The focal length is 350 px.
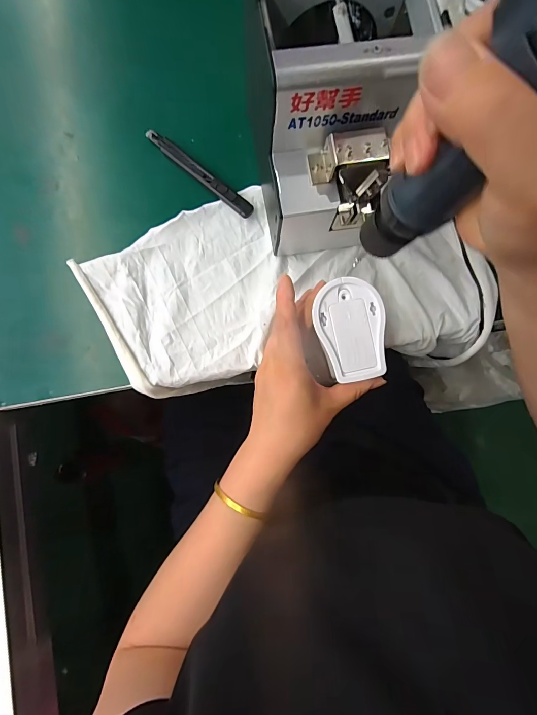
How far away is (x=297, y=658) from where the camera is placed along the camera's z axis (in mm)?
187

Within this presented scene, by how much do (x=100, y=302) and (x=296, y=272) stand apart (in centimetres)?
19.4

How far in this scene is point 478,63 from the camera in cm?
11.1

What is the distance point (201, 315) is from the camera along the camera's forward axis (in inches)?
13.87

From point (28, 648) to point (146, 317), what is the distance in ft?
1.072

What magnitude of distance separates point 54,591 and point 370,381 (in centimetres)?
88.2

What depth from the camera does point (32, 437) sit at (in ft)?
2.431

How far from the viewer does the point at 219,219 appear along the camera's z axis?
0.367m

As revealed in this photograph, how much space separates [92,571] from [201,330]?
818 mm

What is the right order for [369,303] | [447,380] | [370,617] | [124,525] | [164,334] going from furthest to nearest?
[124,525]
[447,380]
[164,334]
[369,303]
[370,617]

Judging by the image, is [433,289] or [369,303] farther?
[433,289]

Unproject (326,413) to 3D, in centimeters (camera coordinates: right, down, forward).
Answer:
(4.9, 4.8, 30.1)

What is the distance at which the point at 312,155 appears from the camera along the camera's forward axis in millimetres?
290

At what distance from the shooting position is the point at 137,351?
0.340 meters

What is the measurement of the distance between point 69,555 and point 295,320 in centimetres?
86.0

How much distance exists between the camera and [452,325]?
1.187ft

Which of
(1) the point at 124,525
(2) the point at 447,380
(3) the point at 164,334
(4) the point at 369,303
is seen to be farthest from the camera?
(1) the point at 124,525

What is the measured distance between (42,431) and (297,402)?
70.6cm

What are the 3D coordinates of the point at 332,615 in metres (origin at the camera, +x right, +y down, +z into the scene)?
(0.036, 0.143, 0.196)

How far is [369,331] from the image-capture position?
30.8 centimetres

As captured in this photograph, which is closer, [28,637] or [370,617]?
[370,617]

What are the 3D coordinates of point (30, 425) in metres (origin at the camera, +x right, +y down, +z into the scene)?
(-0.494, 0.140, 0.732)

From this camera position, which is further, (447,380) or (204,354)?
(447,380)
